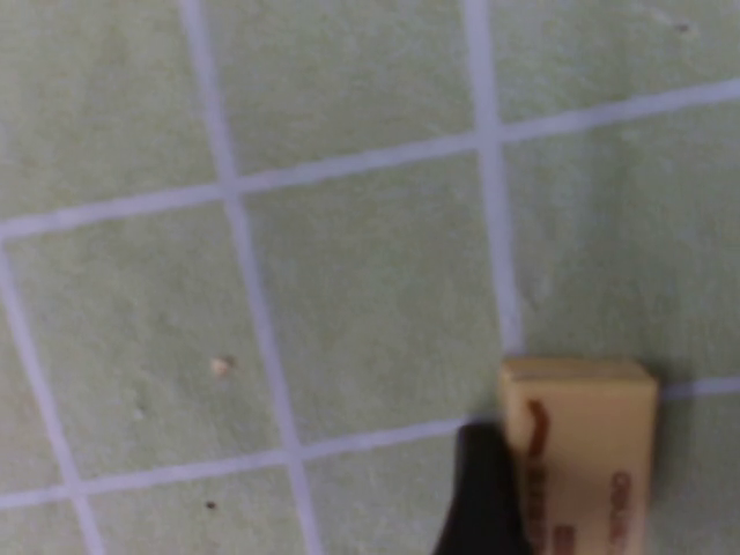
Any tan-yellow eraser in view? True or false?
True
